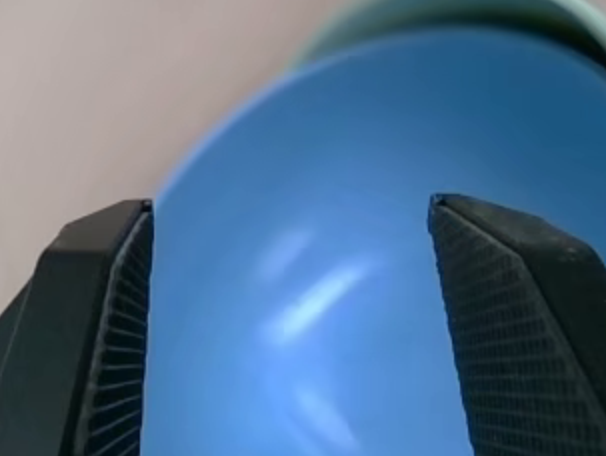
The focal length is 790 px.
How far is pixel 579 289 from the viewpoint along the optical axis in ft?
0.245

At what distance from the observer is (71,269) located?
7.5 centimetres

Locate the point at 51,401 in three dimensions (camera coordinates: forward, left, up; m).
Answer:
(0.064, 0.020, -0.014)

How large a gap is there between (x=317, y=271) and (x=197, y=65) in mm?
134

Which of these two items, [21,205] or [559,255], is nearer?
[559,255]

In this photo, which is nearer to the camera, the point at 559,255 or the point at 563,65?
the point at 559,255

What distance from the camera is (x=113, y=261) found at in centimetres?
7.7

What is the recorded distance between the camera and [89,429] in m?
0.063

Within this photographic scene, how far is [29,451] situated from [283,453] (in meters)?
0.181

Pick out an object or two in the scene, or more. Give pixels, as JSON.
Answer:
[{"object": "blue bowl", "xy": [381, 353]}]

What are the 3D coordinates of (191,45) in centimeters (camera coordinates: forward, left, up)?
(34.5, 5.0, 8.2)

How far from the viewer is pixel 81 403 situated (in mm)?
64

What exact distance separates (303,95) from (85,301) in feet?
0.545

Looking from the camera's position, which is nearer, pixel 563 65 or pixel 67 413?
pixel 67 413

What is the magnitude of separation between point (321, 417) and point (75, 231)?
168 millimetres

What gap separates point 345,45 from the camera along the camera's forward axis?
0.280m

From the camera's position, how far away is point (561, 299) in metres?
0.073

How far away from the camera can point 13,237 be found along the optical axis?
1.261 feet
